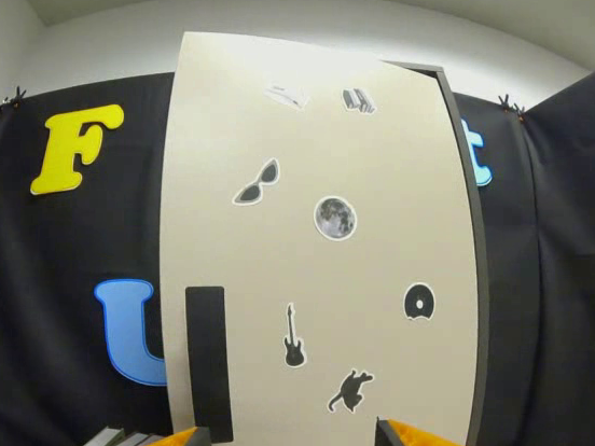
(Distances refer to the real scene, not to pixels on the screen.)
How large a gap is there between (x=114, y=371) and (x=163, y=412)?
0.160 m

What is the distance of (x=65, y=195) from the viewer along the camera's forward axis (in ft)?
2.533

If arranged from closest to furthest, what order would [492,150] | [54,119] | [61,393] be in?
[61,393], [54,119], [492,150]

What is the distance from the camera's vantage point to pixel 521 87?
1240 millimetres

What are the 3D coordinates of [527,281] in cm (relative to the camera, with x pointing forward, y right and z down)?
(101.1, 78.8, 19.2)

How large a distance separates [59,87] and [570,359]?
2024 mm

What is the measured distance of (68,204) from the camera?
2.517 ft

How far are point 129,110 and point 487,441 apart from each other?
1664 millimetres

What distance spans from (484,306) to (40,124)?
118.7 cm

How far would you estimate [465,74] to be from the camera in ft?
3.994

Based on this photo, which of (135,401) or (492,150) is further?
(492,150)

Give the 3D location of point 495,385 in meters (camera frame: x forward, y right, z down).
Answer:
(0.920, 0.670, 0.580)

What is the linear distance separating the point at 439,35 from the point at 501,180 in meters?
0.830

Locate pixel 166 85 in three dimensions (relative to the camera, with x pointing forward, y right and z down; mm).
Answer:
(891, -359, -463)

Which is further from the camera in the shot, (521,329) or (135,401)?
(521,329)

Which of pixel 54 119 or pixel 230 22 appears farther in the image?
pixel 230 22

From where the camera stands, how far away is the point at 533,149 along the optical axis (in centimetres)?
112.5

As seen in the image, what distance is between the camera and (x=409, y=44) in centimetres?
122.6

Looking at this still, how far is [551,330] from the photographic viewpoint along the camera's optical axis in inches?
36.80

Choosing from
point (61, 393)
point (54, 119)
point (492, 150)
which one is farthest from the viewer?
point (492, 150)

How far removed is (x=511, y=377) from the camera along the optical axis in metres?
0.931

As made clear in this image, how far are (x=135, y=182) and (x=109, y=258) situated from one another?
0.218 metres

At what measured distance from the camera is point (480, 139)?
43.71 inches
